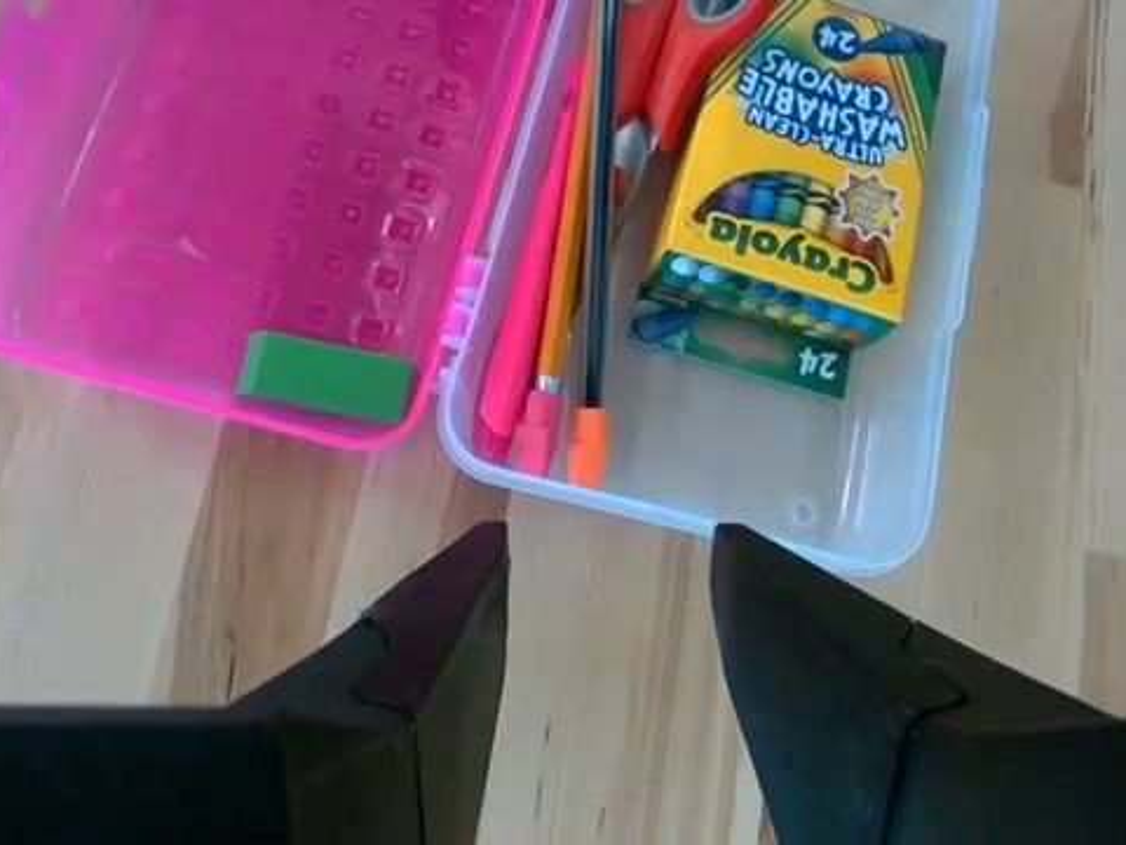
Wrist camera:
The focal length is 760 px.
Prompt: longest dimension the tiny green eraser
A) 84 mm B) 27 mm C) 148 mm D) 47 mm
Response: D) 47 mm

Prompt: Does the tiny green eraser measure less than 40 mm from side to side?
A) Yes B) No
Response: A) Yes

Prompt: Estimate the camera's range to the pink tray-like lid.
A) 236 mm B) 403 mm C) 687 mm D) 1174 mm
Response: A) 236 mm

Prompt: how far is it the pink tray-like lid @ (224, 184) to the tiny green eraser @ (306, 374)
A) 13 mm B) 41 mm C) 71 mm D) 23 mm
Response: C) 71 mm

